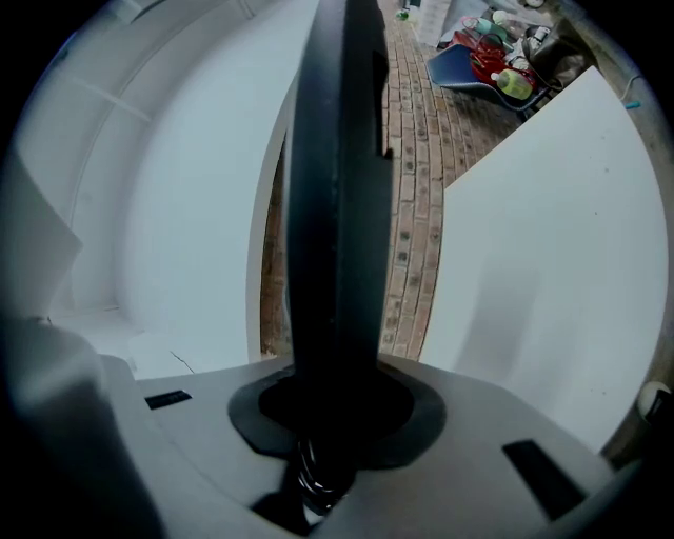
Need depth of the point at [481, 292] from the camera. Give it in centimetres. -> 39cm.
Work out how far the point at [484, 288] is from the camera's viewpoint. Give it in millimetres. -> 378mm.
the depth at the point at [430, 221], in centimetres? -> 66cm.
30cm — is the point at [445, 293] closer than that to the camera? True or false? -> False.
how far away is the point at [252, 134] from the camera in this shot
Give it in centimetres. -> 62cm.
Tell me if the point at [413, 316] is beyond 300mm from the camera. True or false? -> True.
